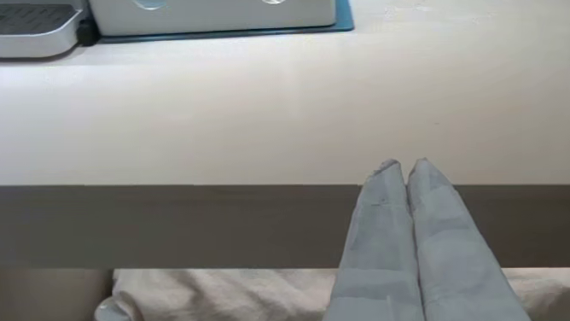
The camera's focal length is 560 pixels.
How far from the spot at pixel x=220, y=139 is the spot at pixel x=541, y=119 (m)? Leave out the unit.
0.288

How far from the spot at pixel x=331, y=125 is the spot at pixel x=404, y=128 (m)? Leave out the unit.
0.066

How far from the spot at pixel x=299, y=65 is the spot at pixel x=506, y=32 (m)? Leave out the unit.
0.253

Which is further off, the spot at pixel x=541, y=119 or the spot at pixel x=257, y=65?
spot at pixel x=257, y=65

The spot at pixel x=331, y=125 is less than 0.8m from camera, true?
yes

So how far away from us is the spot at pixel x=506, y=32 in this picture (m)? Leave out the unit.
0.645

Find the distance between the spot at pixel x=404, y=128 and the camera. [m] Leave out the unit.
0.490

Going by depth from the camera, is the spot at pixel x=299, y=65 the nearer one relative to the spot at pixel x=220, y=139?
no

